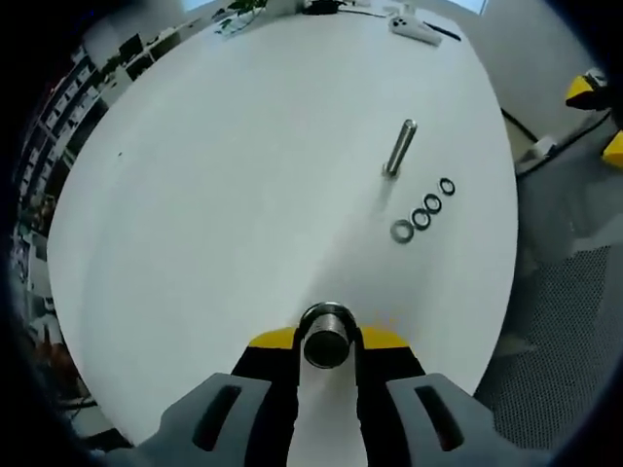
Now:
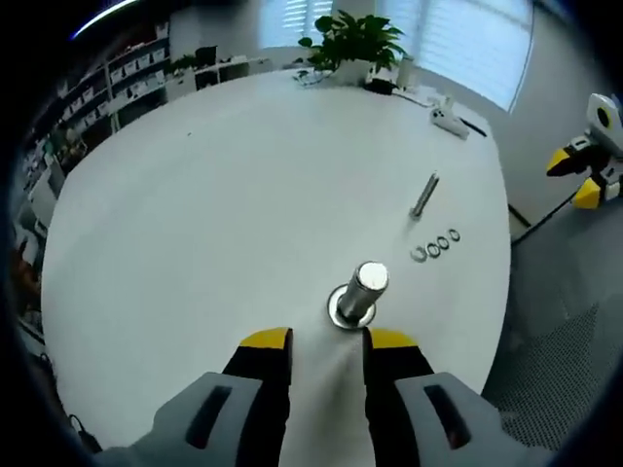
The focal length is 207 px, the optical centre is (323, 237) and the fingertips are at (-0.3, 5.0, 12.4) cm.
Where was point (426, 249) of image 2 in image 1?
[412, 221]
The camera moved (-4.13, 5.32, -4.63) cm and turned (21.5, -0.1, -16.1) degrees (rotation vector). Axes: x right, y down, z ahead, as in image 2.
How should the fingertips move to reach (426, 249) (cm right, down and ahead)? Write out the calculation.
Match in image 1: (412, 221)
Lens distortion: small
With the camera's turn undone = (412, 221) rotated by (-21.5, 0.1, 16.1) degrees = (408, 328)
Shift in y = 328 − 249 = 79 px
Pixels from centre = 328 − 237 = 91 px
Depth = (focal length × move down − pixels from centre × move ahead) / shift = (207 × 5.32 − 91 × (-4.63)) / 79 = (1101.24 − (-421.33)) / 79 = 1522.57 / 79 = 19.3 cm
Right of the camera ≈ 10.6 cm
Down from the camera ≈ 1.3 cm
From the fingertips = (right, down, depth) − fingertips = (10.6, 1.3, 19.3) − (-0.3, 5.0, 12.4) = (10.9, -3.7, 6.9) cm
Would the fingertips close on that exact spot? no
